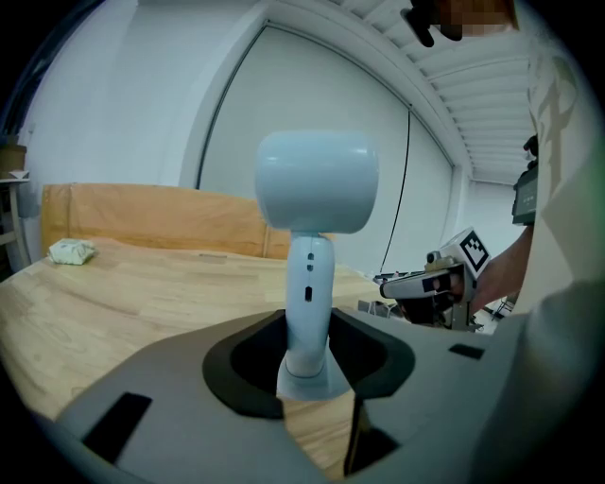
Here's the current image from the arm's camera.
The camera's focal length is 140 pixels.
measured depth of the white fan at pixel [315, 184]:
6 centimetres.
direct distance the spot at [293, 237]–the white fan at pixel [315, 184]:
3 centimetres.
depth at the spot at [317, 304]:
8 centimetres.
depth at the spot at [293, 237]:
8 centimetres.
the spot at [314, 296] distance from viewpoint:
8 centimetres.
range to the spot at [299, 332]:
8 centimetres.
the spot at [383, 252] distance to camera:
139 centimetres.
